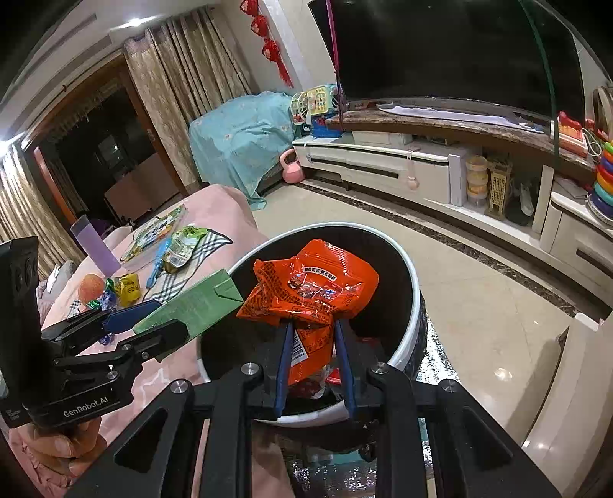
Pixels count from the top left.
Q: Depth check: which is nearer the camera, the point at (x=187, y=198) or the point at (x=206, y=281)?
[A] the point at (x=187, y=198)
[B] the point at (x=206, y=281)
A: B
Q: ok so the point at (x=358, y=63) and the point at (x=216, y=113), which one is further away from the camera in this shot
[A] the point at (x=358, y=63)
[B] the point at (x=216, y=113)
A: B
Q: How far does the point at (x=471, y=225) sit from the point at (x=366, y=414)?
[A] 714 cm
[B] 188 cm
[C] 96 cm
[D] 366 cm
A: C
Q: Give the depth of the point at (x=220, y=135) relative to the camera.
[A] 105 cm
[B] 71 cm
[C] 156 cm
A: C
Q: How far is the point at (x=358, y=63) to the point at (x=216, y=113)?
[A] 69 cm
[B] 32 cm
[C] 324 cm
[D] 149 cm
A: D
Q: Where along the depth axis is the point at (x=471, y=225), counting from the camera?
[A] 77 cm
[B] 140 cm
A: A
Q: Need depth of the point at (x=366, y=414) from the camera.
[A] 6 cm
[B] 3 cm
A: A
